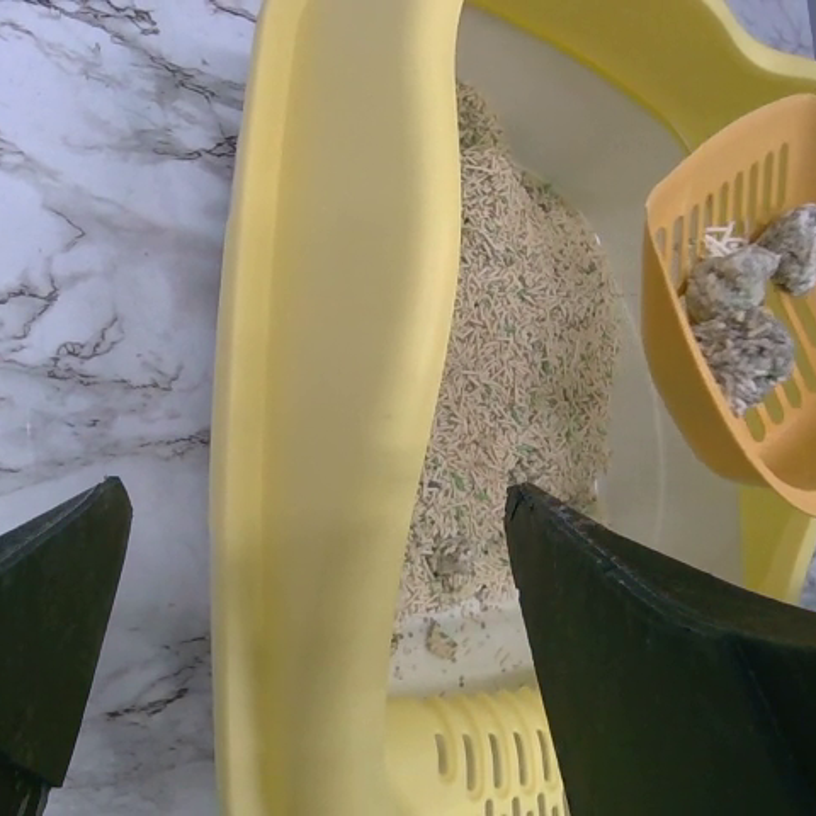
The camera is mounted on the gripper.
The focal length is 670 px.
If I add a logo on one half, which half makes it overlap the beige litter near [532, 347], left or right?
Answer: Right.
Would nudging the camera leftward bring the beige litter closer to the middle of the view?
Answer: No.
